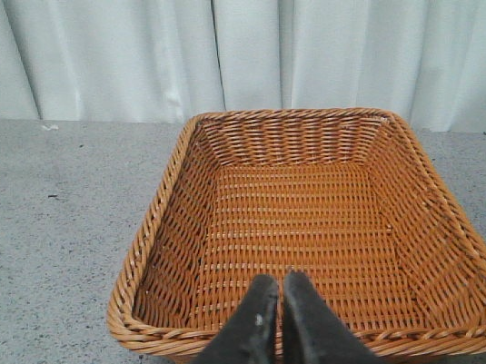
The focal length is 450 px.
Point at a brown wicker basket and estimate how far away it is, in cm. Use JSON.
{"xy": [332, 194], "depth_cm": 46.8}
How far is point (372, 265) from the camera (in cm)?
37.2
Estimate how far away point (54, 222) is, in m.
0.451
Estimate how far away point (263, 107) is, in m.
0.643
